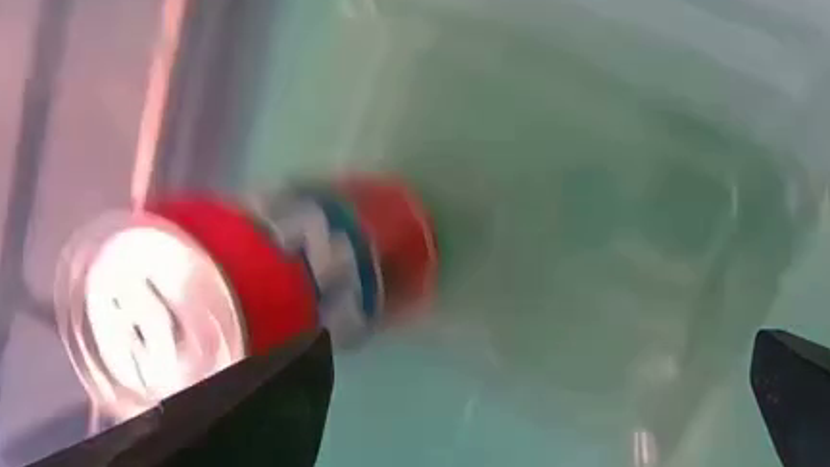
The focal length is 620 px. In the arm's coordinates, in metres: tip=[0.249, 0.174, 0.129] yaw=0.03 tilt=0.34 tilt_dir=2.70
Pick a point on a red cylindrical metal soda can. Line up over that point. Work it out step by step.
Red cylindrical metal soda can: at (204, 277)
Spot straight below the gripper: (622, 233)
Error right in the picture ≈ -0.093 m
Error up in the picture ≈ 0.002 m
Picture right, in the arm's axes = (cos(yaw), sin(yaw)) = (cos(0.03), sin(0.03)) = (1.000, 0.030)
Picture up, in the arm's axes = (-sin(yaw), cos(yaw)) = (-0.030, 1.000)
Move = error right × picture right + error up × picture up = -0.093 × (1.000, 0.030) + 0.002 × (-0.030, 1.000) = (-0.093, -0.001) m
New position = tip + move = (0.249, 0.174) + (-0.093, -0.001) = (0.156, 0.173) m
Length of the move = √((-0.093)² + (-0.001)²) = 0.093 m
Already lined up (within 0.02 m)? 0.093 ≥ 0.02, so no
